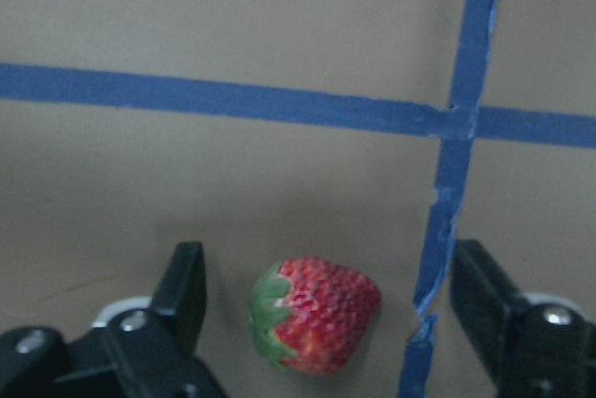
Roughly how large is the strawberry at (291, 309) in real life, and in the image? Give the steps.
Physical size: about 3.5 cm
Edges: (250, 296), (363, 334)
Apparent size = sqrt((363 - 250)^2 + (334 - 296)^2) = 119 px
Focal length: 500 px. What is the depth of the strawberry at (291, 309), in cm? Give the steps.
Distance from the camera = focal length * physical size / apparent size = 500 * 3.5 / 119 = 14.7 cm
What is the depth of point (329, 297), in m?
0.14
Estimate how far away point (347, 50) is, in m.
0.14
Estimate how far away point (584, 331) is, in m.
0.10
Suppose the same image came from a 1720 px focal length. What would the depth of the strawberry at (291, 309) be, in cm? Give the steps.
Distance from the camera = focal length * physical size / apparent size = 1720 * 3.5 / 119 = 50.6 cm
